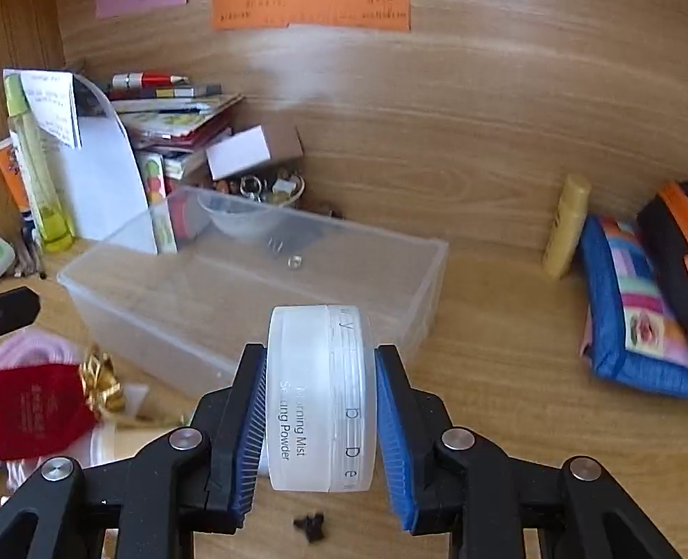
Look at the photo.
> Next: depth of point column 261, row 193 minus depth of point column 141, row 234. Report lengths in centimeters.
5.5cm
> what depth is point column 417, row 329 at
Report lengths in centimeters.
28.8cm
> Along the viewing direction, how far away is point column 503, row 96? Report lengths in centimeters.
35.1cm
